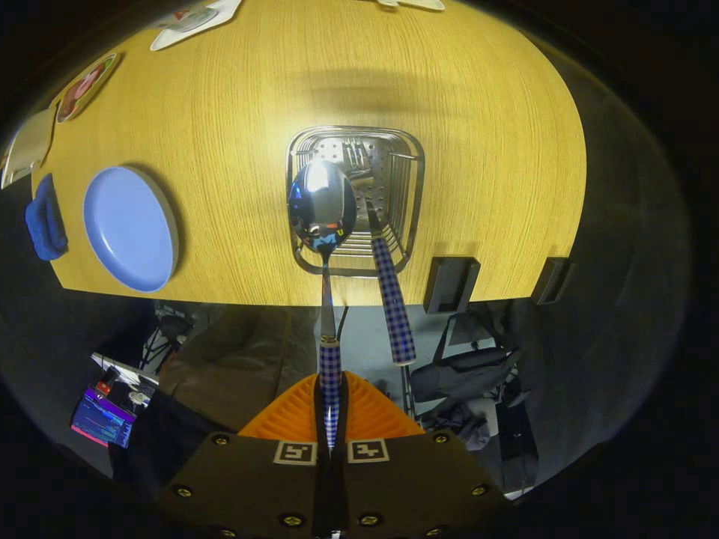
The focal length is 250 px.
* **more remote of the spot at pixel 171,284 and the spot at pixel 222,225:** spot at pixel 171,284
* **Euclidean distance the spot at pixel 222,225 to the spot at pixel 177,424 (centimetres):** 35.3
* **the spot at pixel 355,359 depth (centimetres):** 137.5
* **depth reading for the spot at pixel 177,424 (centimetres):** 22.1
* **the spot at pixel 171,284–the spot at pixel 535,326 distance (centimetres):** 126.1
